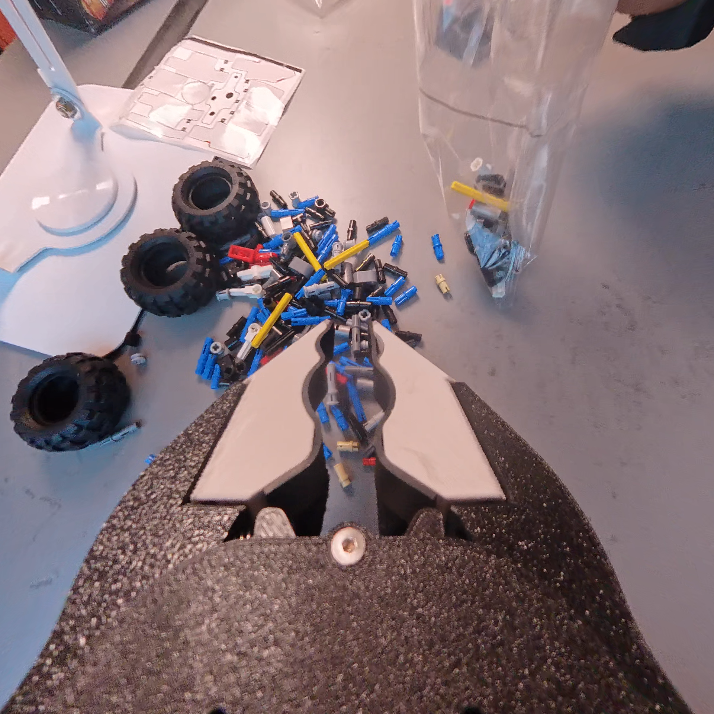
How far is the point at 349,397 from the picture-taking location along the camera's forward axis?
175 millimetres

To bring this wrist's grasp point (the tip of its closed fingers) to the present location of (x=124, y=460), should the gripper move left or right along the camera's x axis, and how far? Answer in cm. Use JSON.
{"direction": "left", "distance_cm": 13.9}

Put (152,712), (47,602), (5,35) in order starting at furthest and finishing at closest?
(5,35)
(47,602)
(152,712)

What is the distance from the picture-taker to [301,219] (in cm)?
20.5

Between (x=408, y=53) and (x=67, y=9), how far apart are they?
1.023 ft

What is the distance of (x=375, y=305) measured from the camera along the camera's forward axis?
0.610 ft

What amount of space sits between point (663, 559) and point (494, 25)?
240 millimetres

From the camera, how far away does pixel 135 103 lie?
241 mm

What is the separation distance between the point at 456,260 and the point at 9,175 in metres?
0.355

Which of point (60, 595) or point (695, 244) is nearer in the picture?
point (60, 595)

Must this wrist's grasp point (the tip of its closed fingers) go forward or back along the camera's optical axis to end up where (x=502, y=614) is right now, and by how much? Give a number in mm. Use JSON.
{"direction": "back", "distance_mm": 108}

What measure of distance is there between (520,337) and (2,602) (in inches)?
12.80

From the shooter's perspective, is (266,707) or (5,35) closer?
(266,707)

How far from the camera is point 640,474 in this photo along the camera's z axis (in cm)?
15.4

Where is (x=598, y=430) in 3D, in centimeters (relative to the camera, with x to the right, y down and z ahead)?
(13.0, 3.9, 16.1)

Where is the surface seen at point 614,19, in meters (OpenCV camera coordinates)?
(0.203, -0.266, 0.236)

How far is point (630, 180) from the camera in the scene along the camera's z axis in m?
0.198

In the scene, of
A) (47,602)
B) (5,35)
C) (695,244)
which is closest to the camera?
(47,602)

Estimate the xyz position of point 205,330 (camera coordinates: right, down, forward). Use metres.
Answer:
(-0.099, -0.017, 0.196)

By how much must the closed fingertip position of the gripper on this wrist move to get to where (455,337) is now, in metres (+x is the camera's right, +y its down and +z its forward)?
(0.060, 0.002, 0.029)

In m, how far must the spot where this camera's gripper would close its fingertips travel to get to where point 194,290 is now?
0.105

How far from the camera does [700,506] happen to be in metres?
0.148

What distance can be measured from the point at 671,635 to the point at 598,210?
23.0 centimetres

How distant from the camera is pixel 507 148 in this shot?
12.8 cm

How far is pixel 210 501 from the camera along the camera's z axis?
0.063 metres

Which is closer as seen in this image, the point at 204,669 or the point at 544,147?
the point at 204,669

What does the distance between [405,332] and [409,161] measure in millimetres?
132
